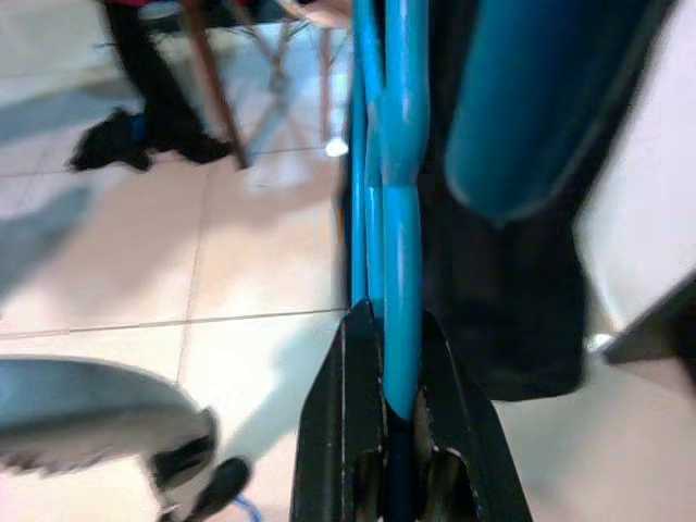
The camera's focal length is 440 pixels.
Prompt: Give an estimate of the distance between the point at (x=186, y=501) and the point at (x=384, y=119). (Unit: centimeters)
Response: 66.7 cm.

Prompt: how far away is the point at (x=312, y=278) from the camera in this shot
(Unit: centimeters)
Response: 96.3 cm.

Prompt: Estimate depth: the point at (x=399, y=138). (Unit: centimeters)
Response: 6.7 cm.

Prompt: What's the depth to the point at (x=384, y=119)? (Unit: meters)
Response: 0.068 m.

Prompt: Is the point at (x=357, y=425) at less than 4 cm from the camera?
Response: No.

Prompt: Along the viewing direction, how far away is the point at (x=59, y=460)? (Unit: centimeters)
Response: 39.3 cm.

